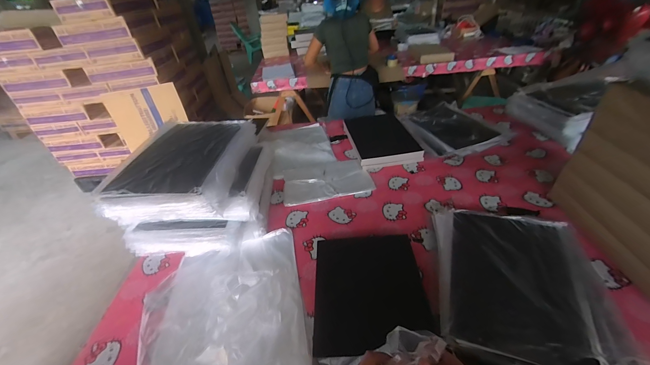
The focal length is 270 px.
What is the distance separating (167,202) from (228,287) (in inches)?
9.97

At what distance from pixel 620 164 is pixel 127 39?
2882mm

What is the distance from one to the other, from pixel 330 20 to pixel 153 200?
1661 mm

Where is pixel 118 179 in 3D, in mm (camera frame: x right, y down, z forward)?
(-534, -7, 708)

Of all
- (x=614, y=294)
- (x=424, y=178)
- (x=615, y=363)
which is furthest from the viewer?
(x=424, y=178)

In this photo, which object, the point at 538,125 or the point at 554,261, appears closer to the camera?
the point at 554,261

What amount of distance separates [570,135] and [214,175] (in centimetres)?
143.0

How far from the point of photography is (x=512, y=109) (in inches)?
53.64

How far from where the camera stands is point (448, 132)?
1.294 m

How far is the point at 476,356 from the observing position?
552 mm

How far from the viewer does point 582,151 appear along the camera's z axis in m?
0.841

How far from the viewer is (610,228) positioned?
2.364 feet

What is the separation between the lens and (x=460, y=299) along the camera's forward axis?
62.2cm

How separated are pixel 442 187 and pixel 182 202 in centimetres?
84.7

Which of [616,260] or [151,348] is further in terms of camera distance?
[616,260]

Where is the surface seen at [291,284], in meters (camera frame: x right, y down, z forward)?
(-0.089, 0.268, 0.722)

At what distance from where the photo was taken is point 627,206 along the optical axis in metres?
0.690

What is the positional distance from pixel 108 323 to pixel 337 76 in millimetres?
1805

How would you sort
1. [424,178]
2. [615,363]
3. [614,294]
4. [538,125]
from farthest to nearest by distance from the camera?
[538,125] > [424,178] > [614,294] > [615,363]

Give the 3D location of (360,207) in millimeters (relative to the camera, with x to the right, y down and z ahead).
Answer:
(121, 87, 940)

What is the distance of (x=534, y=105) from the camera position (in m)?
1.221

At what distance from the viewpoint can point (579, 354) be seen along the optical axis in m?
0.500

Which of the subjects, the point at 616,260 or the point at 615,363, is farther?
the point at 616,260
